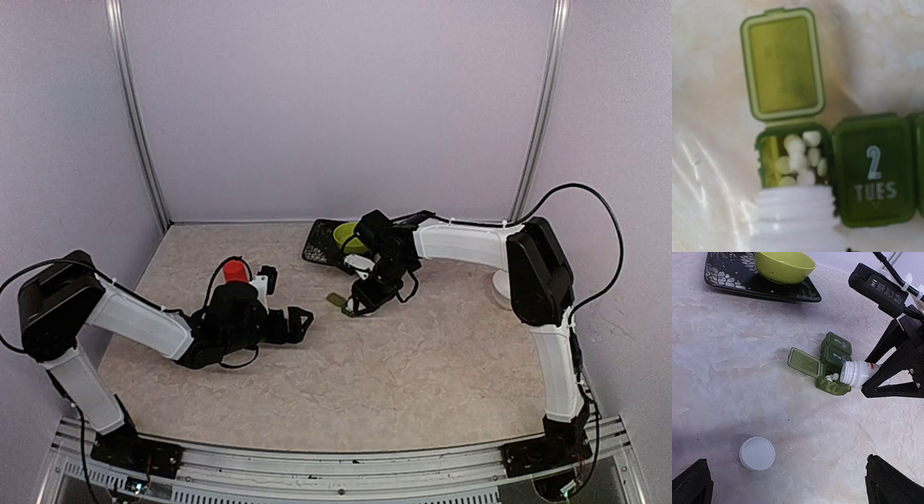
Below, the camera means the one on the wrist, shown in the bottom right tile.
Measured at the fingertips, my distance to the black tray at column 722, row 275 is 284 mm.
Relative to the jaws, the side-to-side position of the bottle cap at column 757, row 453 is 25 mm left.
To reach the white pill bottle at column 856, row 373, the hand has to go right.
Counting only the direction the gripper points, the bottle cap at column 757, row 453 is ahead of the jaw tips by 39 mm.
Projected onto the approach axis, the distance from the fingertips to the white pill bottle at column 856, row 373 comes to 112 mm.
